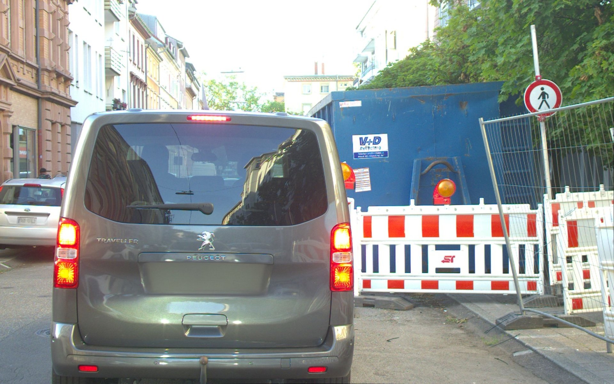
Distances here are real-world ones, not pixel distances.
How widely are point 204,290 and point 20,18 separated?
2786 centimetres

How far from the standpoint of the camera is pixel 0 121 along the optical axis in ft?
93.0

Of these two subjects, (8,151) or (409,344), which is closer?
(409,344)

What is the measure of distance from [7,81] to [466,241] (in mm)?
19769

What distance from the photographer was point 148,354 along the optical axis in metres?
6.29

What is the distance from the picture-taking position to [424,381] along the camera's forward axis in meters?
8.15

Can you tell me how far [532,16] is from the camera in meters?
13.9

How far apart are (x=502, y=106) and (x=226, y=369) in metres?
8.55

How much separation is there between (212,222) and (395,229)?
6.39 m

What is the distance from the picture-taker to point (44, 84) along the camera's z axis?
114 ft

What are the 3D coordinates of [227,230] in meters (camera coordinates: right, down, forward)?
(-0.45, 0.24, 6.36)

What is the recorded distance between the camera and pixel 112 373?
6.22 meters

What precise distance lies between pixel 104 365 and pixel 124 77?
50.9m

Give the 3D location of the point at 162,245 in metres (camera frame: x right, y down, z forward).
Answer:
(-0.82, 0.33, 6.28)

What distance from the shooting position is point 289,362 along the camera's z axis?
6.29 m

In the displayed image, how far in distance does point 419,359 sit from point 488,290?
309cm

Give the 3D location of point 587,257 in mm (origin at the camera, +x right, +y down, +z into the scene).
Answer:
(2167, 531, 8406)

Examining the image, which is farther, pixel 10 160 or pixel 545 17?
pixel 10 160

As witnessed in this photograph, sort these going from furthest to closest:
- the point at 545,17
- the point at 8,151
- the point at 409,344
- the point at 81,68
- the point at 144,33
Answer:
the point at 144,33
the point at 81,68
the point at 8,151
the point at 545,17
the point at 409,344

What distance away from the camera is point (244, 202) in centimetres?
640

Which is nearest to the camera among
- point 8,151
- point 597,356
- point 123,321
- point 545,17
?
point 123,321

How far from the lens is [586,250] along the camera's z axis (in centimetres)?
1029
